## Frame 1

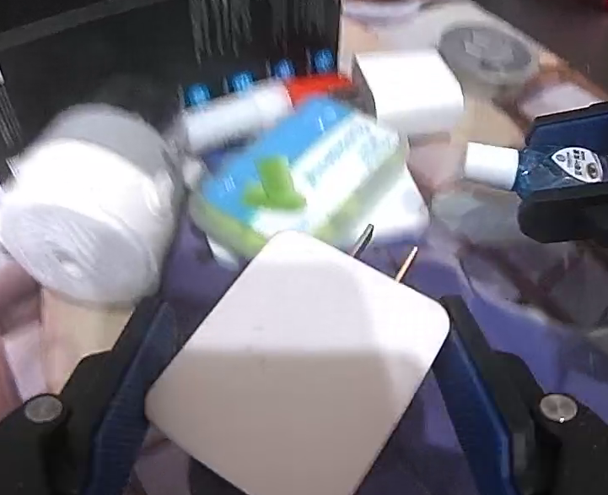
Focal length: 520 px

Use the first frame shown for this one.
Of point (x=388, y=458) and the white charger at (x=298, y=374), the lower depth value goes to the white charger at (x=298, y=374).
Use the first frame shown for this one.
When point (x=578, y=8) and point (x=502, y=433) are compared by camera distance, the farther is point (x=578, y=8).
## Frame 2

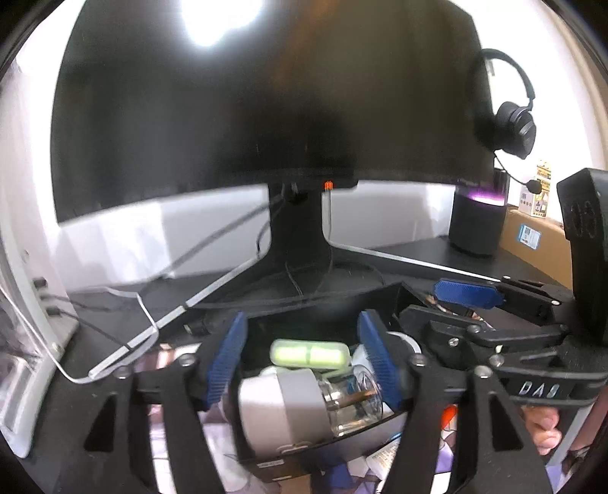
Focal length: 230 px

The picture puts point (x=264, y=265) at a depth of thirty-eight centimetres.
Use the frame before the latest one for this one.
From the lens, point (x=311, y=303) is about eleven centimetres away.
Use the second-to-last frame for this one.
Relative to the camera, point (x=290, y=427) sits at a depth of ten centimetres.
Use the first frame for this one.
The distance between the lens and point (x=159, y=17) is eighteen centimetres.
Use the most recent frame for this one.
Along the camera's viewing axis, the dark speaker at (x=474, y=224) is thirty-nine centimetres out.
